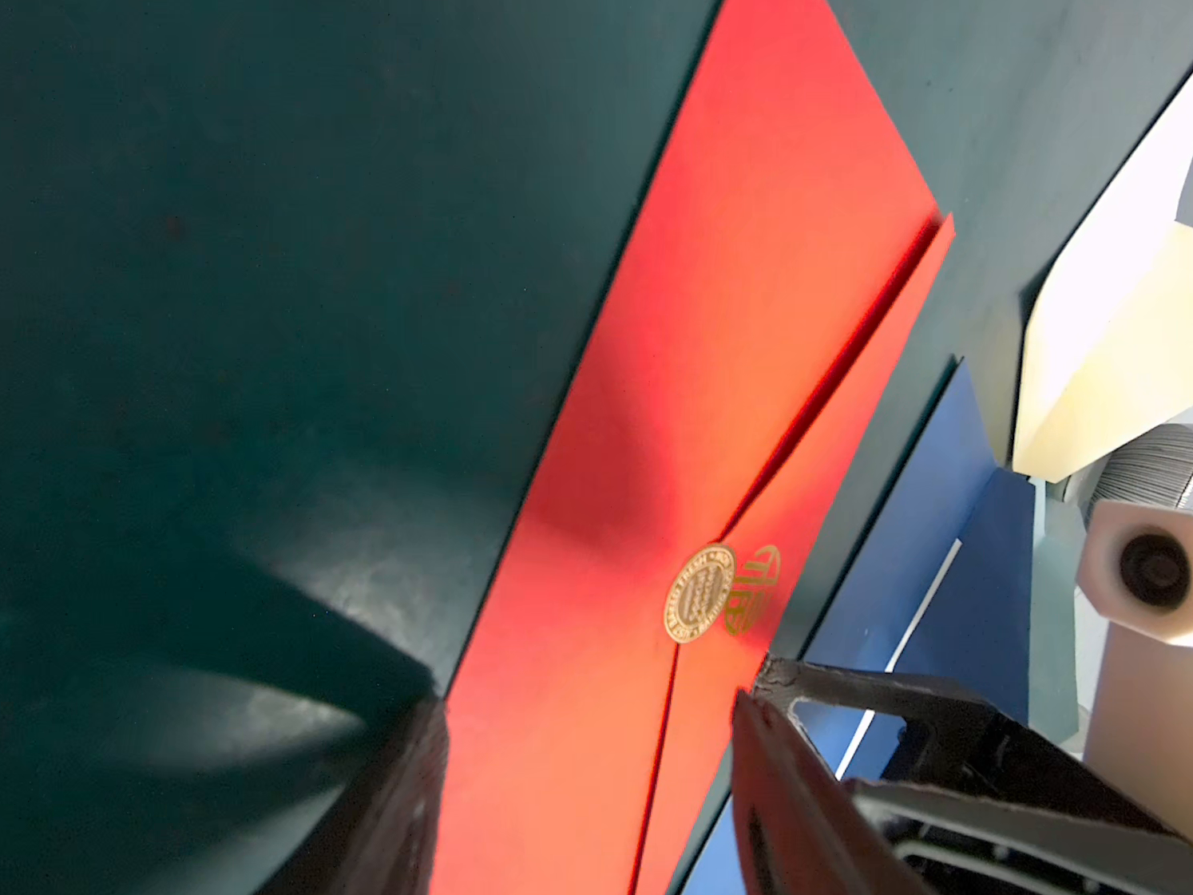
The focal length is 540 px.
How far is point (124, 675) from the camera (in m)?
0.064
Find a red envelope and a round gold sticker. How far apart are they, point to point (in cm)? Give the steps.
Red envelope: at (790, 238), depth: about 11.4 cm
Round gold sticker: at (699, 591), depth: about 12.9 cm
Difference in the image plane: about 7.6 cm
Depth difference = 12.9 - 11.4 = 1.5 cm
Distance = sqrt(difference in the image plane^2 + depth difference^2) = sqrt(7.6^2 + 1.5^2) = 7.7 cm
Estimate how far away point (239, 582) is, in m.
0.068
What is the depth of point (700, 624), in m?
0.134
